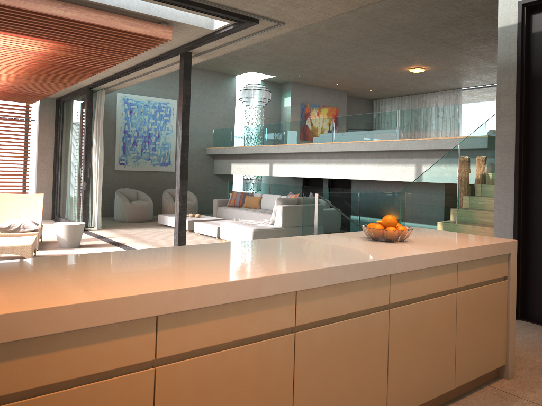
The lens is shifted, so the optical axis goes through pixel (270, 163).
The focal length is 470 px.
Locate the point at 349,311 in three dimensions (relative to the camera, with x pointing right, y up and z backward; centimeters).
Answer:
(35, -67, -212)

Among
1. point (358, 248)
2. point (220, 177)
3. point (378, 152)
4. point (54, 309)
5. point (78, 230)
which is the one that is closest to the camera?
point (54, 309)

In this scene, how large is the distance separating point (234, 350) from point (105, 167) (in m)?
11.3

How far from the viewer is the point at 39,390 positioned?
1.35 m

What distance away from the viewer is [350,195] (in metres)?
8.29

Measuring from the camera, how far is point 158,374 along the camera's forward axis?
1557 mm

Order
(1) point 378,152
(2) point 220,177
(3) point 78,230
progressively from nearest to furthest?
(3) point 78,230
(1) point 378,152
(2) point 220,177

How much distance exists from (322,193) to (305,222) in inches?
23.0

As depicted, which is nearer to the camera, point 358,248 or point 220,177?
point 358,248

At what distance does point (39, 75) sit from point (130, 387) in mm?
7262

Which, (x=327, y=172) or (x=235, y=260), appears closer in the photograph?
(x=235, y=260)

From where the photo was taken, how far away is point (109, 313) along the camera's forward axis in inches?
56.6

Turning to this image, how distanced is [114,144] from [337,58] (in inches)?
247

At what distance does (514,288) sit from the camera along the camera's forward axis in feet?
10.1

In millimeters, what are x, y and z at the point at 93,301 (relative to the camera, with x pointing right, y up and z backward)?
(-533, -414, -1409)

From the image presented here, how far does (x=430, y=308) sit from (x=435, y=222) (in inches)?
154

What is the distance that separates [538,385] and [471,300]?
0.80 m

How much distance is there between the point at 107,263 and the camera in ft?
6.46

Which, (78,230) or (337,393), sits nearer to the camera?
(337,393)

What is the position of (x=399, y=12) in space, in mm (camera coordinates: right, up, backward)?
(2359, 2776, -8596)

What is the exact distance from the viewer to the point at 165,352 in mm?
1571

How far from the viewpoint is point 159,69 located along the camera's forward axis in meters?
7.66

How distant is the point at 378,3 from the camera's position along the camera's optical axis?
26.8ft
